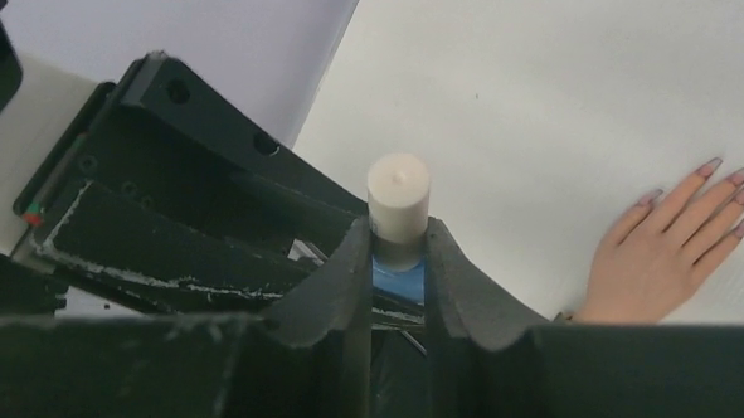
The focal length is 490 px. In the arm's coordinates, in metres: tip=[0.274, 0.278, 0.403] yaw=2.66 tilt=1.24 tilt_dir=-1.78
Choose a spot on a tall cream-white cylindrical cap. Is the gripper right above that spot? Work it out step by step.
Tall cream-white cylindrical cap: at (398, 181)
Going straight down, the gripper lands at: (659, 276)
Error right in the image ≈ 0.022 m (as if seen from straight overhead; perspective puts the point's pixel left of the landing spot)
Error up in the image ≈ 0.006 m
Image right, in the arm's axes = (cos(yaw), sin(yaw)) = (cos(2.66), sin(2.66)) = (-0.886, 0.463)
Image up, in the arm's axes = (-sin(yaw), cos(yaw)) = (-0.463, -0.886)
Move = error right * image right + error up * image up = 0.022 * (-0.886, 0.463) + 0.006 * (-0.463, -0.886) = (-0.022, 0.005) m
Goal = tip + move = (0.274, 0.278) + (-0.022, 0.005) = (0.252, 0.283) m
Length of the move = sqrt((-0.022)^2 + 0.005^2) = 0.023 m
Lined up (within 0.02 m)? 0.023 >= 0.02, so no
